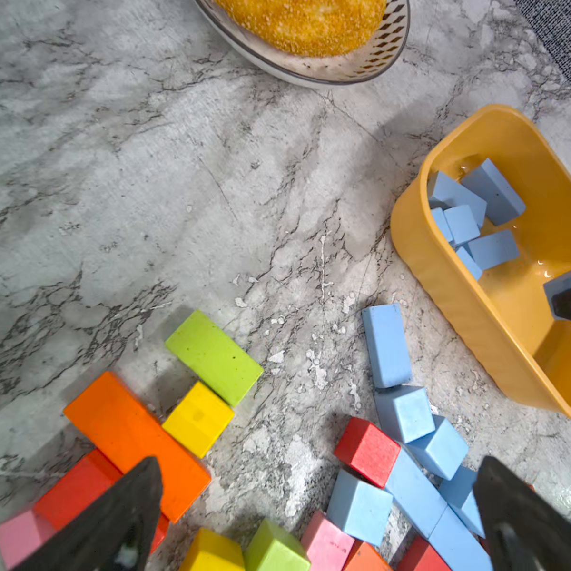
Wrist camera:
Looking at the picture, what's the actual width of the yellow cube seen at (200, 419)? Answer in centimetres. Reply in plain English.
It measures about 2.8 centimeters.
From this vantage point, how far off is the yellow tray? Answer in centimetres. Reply in plain English.
30.5 centimeters.
Please estimate the real-world length of the green bar seen at (200, 343), taking its longest visible dimension. Answer in centimetres. Reply in plain English.
5.7 centimeters.
